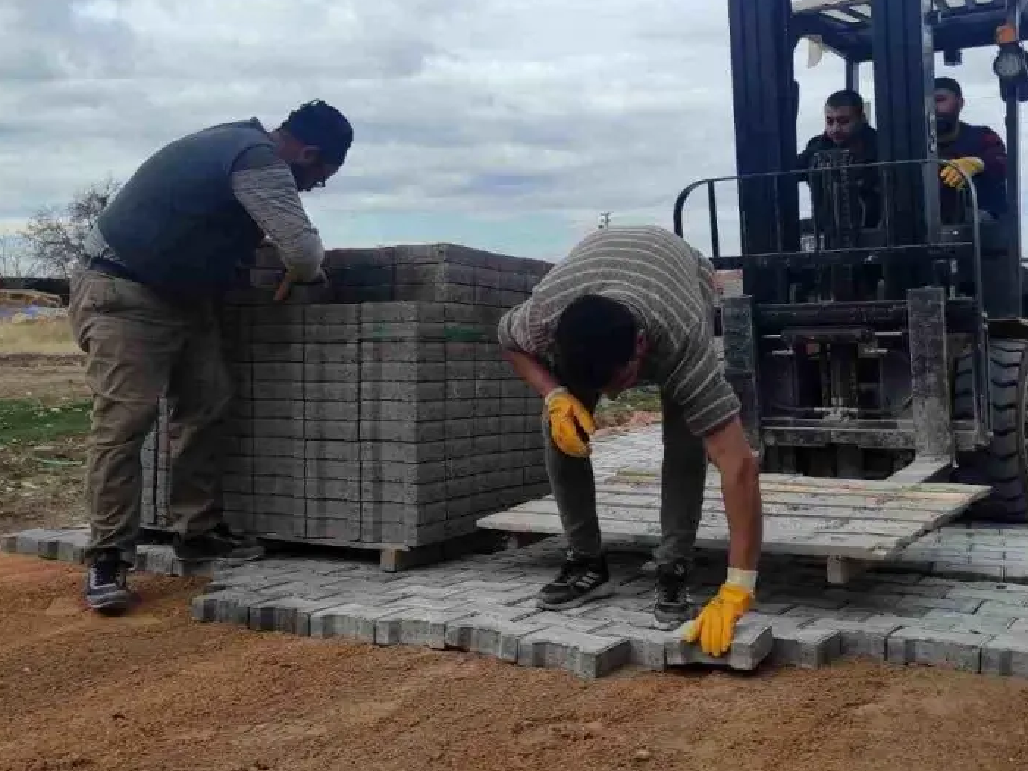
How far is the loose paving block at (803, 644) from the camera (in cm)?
376.2
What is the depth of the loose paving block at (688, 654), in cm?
368.4
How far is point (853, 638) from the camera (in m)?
3.834
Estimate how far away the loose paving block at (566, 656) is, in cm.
376.7
